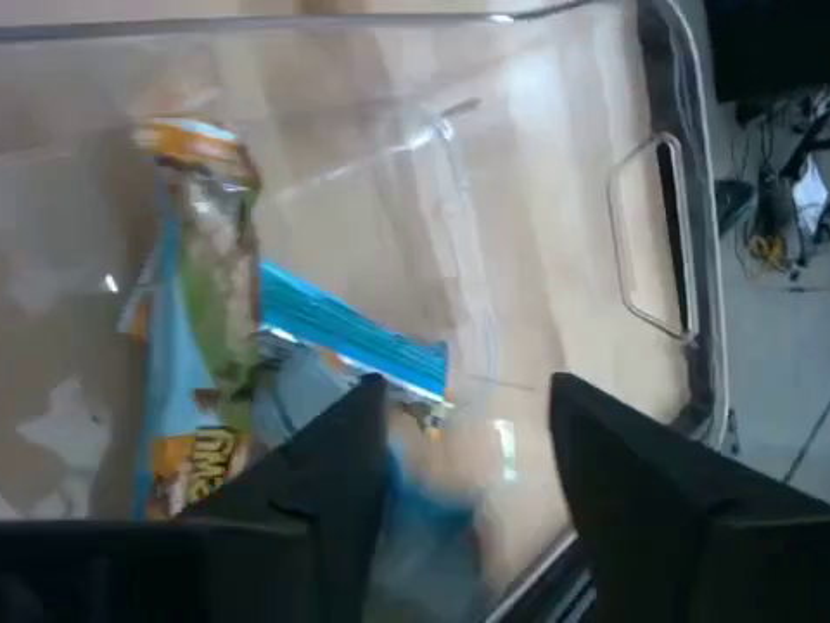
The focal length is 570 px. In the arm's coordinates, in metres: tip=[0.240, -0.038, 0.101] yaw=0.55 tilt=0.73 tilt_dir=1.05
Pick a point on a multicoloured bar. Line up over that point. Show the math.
Multicoloured bar: at (197, 329)
Spot straight below the gripper: (284, 357)
Offset right in the picture ~ -0.029 m
Offset up in the picture ~ 0.011 m
Picture right, in the arm's axes = (cos(yaw), sin(yaw)) = (cos(0.55), sin(0.55)) = (0.853, 0.523)
Picture up, in the arm's axes = (-sin(yaw), cos(yaw)) = (-0.523, 0.853)
Move = offset right * picture right + offset up * picture up = -0.029 * (0.853, 0.523) + 0.011 * (-0.523, 0.853) = (-0.030, -0.006) m
Target = tip + move = (0.240, -0.038) + (-0.030, -0.006) = (0.210, -0.044) m
Distance to move = sqrt((-0.030)**2 + (-0.006)**2) = 0.031 m
Lined up before the move (within 0.02 m)? 0.031 >= 0.02, so no
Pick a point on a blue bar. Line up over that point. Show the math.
Blue bar: at (353, 346)
Spot straight below the gripper: (284, 357)
Offset right in the picture ~ 0.027 m
Offset up in the picture ~ 0.001 m
Picture right, in the arm's axes = (cos(yaw), sin(yaw)) = (cos(0.55), sin(0.55)) = (0.853, 0.523)
Picture up, in the arm's axes = (-sin(yaw), cos(yaw)) = (-0.523, 0.853)
Move = offset right * picture right + offset up * picture up = 0.027 * (0.853, 0.523) + 0.001 * (-0.523, 0.853) = (0.023, 0.015) m
Target = tip + move = (0.240, -0.038) + (0.023, 0.015) = (0.263, -0.023) m
Distance to move = sqrt(0.023**2 + 0.015**2) = 0.027 m
Lined up before the move (within 0.02 m)? 0.027 >= 0.02, so no
